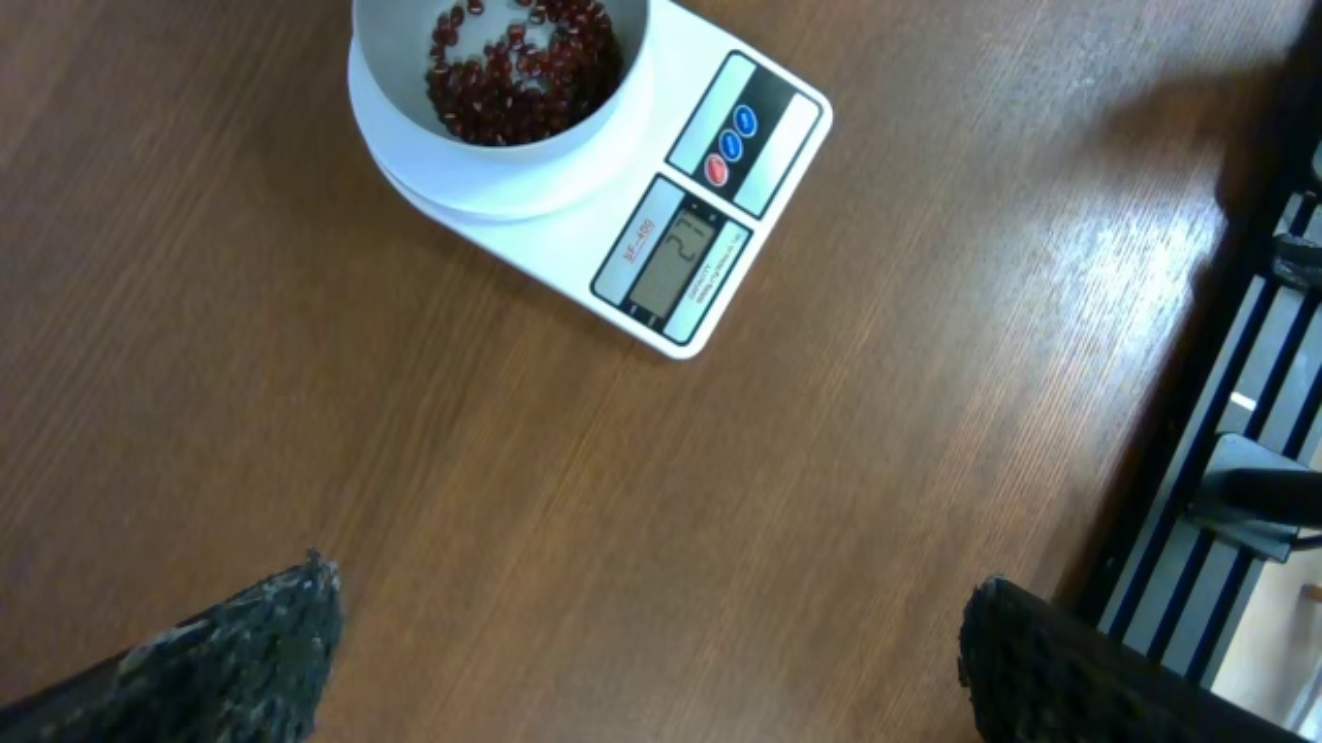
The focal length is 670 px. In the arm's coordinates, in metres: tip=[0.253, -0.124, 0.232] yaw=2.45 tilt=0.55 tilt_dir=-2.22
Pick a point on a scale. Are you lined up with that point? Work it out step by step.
Scale: at (631, 223)
Where the gripper would land: (674, 483)
Offset right in the picture ≈ -0.021 m
Offset up in the picture ≈ 0.126 m
Picture right, in the arm's axes = (cos(yaw), sin(yaw)) = (cos(2.45), sin(2.45)) = (-0.770, 0.638)
Picture up, in the arm's axes = (-sin(yaw), cos(yaw)) = (-0.638, -0.770)
Move = offset right × picture right + offset up × picture up = -0.021 × (-0.770, 0.638) + 0.126 × (-0.638, -0.770) = (-0.064, -0.110) m
Target = tip + move = (0.253, -0.124) + (-0.064, -0.110) = (0.189, -0.234) m
Distance to move = √((-0.064)² + (-0.110)²) = 0.127 m
Lined up (within 0.02 m)? 0.127 ≥ 0.02, so no
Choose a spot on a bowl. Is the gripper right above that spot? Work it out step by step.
Bowl: at (397, 42)
Where the gripper would land: (674, 483)
Offset right in the picture ≈ -0.122 m
Offset up in the picture ≈ 0.196 m
Picture right, in the arm's axes = (cos(yaw), sin(yaw)) = (cos(2.45), sin(2.45)) = (-0.770, 0.638)
Picture up, in the arm's axes = (-sin(yaw), cos(yaw)) = (-0.638, -0.770)
Move = offset right × picture right + offset up × picture up = -0.122 × (-0.770, 0.638) + 0.196 × (-0.638, -0.770) = (-0.031, -0.229) m
Target = tip + move = (0.253, -0.124) + (-0.031, -0.229) = (0.222, -0.353) m
Distance to move = √((-0.031)² + (-0.229)²) = 0.231 m
Lined up (within 0.02 m)? 0.231 ≥ 0.02, so no
